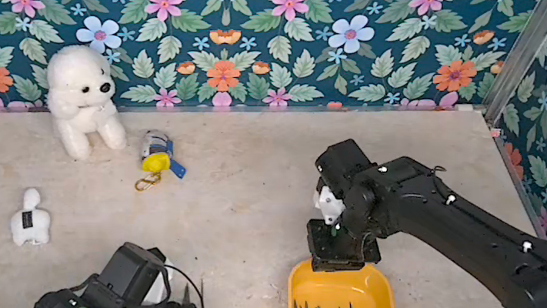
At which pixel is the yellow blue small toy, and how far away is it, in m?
(155, 152), 1.096 m
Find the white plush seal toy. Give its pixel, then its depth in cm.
(81, 86), 103.1 cm
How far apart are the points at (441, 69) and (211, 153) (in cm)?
52.0
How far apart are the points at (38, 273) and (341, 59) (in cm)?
73.3
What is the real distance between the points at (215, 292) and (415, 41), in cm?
64.6
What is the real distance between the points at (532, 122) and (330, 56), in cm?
42.2
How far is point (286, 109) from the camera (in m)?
1.26
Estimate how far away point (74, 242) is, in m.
1.03
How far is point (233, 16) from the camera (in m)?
1.09
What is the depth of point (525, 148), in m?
1.16
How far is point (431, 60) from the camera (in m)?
1.17
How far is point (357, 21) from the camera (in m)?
1.11
